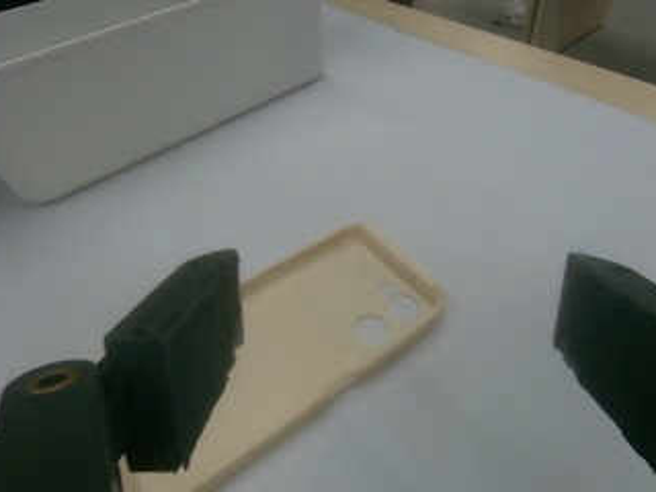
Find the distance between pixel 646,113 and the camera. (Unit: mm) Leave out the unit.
351
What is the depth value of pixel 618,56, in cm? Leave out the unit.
172.4
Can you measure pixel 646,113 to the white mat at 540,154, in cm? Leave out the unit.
13.5
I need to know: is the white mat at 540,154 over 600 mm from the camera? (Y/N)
N.
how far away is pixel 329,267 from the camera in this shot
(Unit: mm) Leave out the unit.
254
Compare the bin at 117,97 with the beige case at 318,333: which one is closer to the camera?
beige case
